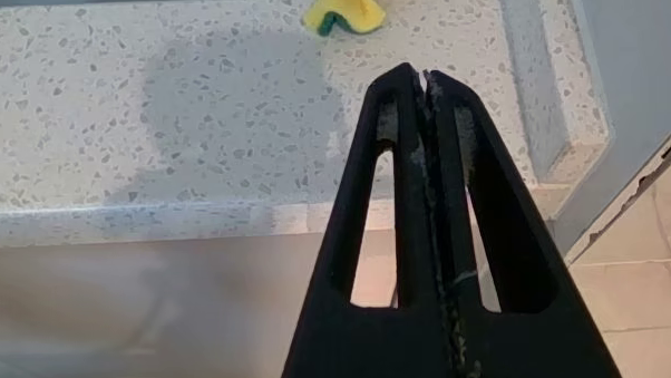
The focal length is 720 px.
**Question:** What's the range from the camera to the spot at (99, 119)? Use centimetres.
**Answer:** 30.6 centimetres

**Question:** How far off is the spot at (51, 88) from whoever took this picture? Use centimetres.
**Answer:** 31.2 centimetres

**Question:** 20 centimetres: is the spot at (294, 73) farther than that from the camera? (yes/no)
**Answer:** Yes

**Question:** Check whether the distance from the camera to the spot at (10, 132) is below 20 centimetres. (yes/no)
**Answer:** No

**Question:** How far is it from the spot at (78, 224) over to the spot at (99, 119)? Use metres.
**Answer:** 0.044 metres

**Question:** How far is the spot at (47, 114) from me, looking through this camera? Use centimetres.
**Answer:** 30.7 centimetres

